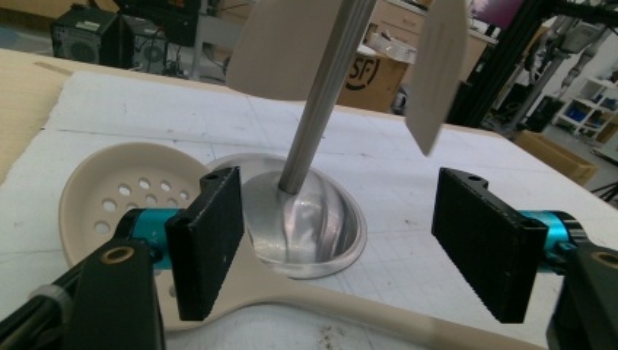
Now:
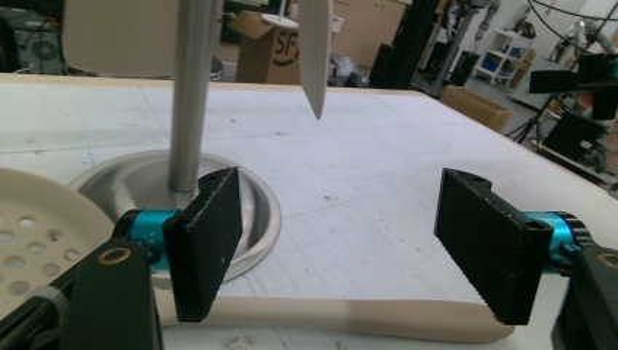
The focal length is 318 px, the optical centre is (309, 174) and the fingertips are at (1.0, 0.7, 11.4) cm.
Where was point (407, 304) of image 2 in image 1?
[486, 334]
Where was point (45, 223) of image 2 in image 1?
[181, 188]
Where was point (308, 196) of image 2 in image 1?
[390, 216]
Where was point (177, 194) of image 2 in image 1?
[284, 195]
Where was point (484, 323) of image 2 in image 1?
out of view
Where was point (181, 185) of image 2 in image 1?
[289, 187]
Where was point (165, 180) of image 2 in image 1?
[272, 180]
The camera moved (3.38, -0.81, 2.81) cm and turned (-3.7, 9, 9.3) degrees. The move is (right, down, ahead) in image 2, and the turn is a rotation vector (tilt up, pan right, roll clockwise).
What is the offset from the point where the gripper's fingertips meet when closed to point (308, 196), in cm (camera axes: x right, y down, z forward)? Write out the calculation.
Match in image 1: (390, 216)
Lens distortion: small
With the camera's turn undone = (390, 216) rotated by (3.7, -9, -9.3) degrees = (342, 185)
Shift in x = 342 - 308 = 34 px
Pixels from centre = 342 - 309 = 33 px
Depth = (focal length * move right - pixels from centre * move ahead) / shift = (318 * 3.38 - 33 * 2.81) / 34 = (1074.84 - 92.73) / 34 = 982.11 / 34 = 28.9 cm
Right of the camera = (x - centre x) * depth / focal length = (308 - 309) * 28.9 / 318 = -0.1 cm
Down from the camera = (y - centre y) * depth / focal length = (196 - 174) * 28.9 / 318 = 2.0 cm
From the fingertips = (right, down, depth) - fingertips = (-0.1, 2.0, 28.9) - (1.0, 0.7, 11.4) = (-1.1, 1.3, 17.5) cm
Between the fingers? no
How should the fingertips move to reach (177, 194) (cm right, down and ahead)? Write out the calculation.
Match in image 1: (284, 195)
Lens distortion: small
With the camera's turn undone = (284, 195) rotated by (3.7, -9, -9.3) degrees = (235, 183)
Shift in x = 235 - 177 = 58 px
Pixels from centre = 235 - 309 = -74 px
Depth = (focal length * move right - pixels from centre * move ahead) / shift = (318 * 3.38 - (-74) * 2.81) / 58 = (1074.84 - (-207.94)) / 58 = 1282.78 / 58 = 22.1 cm
Right of the camera = (x - centre x) * depth / focal length = (177 - 309) * 22.1 / 318 = -9.2 cm
Down from the camera = (y - centre y) * depth / focal length = (194 - 174) * 22.1 / 318 = 1.4 cm
From the fingertips = (right, down, depth) - fingertips = (-9.2, 1.4, 22.1) - (1.0, 0.7, 11.4) = (-10.2, 0.7, 10.7) cm
Between the fingers? no
